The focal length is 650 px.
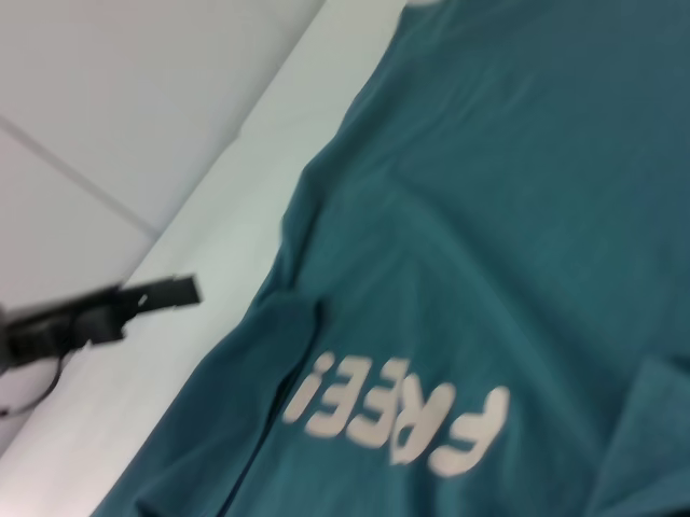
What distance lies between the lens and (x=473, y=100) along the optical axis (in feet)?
1.684

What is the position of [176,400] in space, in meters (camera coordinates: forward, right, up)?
(0.489, -0.130, -0.103)

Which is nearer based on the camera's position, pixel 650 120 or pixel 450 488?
pixel 450 488

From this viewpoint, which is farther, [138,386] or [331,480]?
[138,386]

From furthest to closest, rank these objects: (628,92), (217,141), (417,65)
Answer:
1. (217,141)
2. (417,65)
3. (628,92)

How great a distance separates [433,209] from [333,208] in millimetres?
136

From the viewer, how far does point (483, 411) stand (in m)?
0.311

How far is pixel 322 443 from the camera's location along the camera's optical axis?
1.244ft

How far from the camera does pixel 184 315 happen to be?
663 millimetres

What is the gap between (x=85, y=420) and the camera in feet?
2.212

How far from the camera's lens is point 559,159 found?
0.394 metres

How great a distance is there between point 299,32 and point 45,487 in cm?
73.9

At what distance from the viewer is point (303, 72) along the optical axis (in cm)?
89.7

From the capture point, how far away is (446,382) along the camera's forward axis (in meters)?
0.339

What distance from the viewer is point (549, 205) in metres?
0.375

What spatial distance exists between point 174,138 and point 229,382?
0.536 m

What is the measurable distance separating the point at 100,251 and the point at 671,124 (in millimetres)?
719

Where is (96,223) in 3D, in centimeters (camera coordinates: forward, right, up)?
(85.9, -33.2, 5.0)

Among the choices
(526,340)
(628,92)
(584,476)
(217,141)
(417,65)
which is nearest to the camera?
(584,476)

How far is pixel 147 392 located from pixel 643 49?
491 mm

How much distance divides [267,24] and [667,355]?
879 millimetres

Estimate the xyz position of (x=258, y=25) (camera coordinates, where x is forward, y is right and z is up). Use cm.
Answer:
(99.4, -14.0, 35.8)
